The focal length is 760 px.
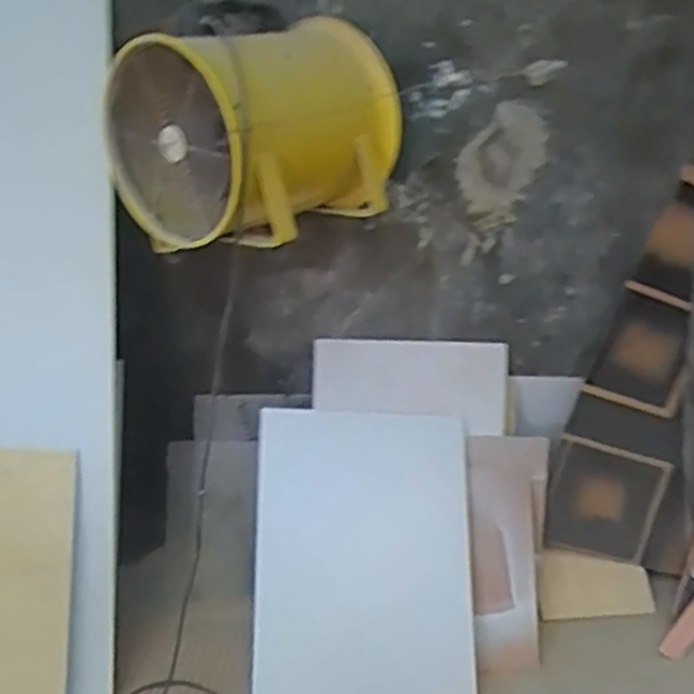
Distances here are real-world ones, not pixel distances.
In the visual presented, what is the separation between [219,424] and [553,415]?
86.1 centimetres

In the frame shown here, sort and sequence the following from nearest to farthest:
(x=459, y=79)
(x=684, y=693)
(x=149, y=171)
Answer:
(x=149, y=171) → (x=459, y=79) → (x=684, y=693)

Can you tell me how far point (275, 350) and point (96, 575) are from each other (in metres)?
0.655

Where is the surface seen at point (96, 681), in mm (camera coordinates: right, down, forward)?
(-561, 751, 1702)

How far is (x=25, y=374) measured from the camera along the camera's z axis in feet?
4.703

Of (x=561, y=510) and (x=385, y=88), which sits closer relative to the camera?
(x=385, y=88)

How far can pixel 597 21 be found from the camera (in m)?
1.596

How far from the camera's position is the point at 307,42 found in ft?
4.011

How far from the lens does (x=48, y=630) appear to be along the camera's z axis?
1.706 meters

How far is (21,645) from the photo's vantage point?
1.705m

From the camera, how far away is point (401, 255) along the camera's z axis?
178.6 cm

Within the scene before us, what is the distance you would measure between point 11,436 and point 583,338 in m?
1.372

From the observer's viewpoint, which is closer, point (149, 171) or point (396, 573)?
point (149, 171)

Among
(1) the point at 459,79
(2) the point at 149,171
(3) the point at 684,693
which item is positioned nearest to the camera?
(2) the point at 149,171

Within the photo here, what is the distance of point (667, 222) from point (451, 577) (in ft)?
3.336

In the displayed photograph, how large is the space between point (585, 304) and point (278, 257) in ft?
2.627

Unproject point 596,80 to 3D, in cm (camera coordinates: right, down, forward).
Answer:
(54.3, -58.0, 164.7)

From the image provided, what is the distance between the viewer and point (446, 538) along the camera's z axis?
6.166 feet

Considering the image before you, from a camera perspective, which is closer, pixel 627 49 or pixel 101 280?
pixel 101 280

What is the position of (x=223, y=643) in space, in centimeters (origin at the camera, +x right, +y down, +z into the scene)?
(-28.1, 67.3, 172.0)

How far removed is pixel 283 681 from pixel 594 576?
2.912ft

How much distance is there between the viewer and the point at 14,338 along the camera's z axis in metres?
1.355

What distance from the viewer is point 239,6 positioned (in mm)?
1310
